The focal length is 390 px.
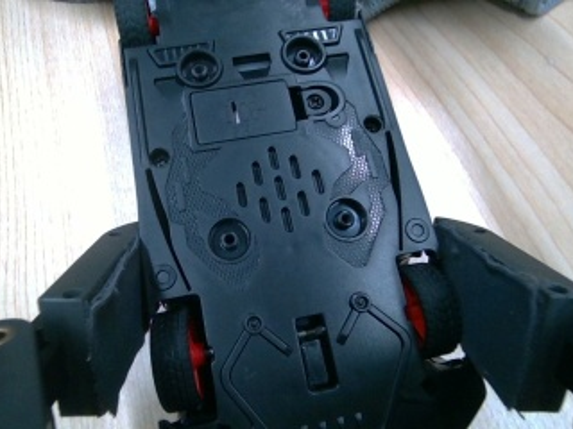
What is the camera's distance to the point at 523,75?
147 mm

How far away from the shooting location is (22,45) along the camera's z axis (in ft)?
0.49

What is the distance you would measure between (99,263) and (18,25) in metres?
0.14

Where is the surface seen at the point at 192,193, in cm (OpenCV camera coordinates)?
(-2.0, -0.4, 8.1)

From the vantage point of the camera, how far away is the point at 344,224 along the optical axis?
8.2 cm

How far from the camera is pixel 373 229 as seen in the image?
8.3 cm

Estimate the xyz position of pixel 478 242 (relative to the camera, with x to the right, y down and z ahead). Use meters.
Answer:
(0.037, 0.005, 0.078)

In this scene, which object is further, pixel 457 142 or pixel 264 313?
pixel 457 142

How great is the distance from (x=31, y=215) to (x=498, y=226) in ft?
0.49

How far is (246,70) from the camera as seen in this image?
0.09 m

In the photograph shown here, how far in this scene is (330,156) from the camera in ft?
0.28

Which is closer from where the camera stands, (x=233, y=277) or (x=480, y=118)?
(x=233, y=277)

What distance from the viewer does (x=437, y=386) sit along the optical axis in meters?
0.08

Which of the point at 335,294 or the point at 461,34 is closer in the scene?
the point at 335,294

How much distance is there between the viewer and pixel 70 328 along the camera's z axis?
0.06 metres

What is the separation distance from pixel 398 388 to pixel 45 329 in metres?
0.06

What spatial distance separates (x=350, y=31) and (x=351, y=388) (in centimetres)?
7.8
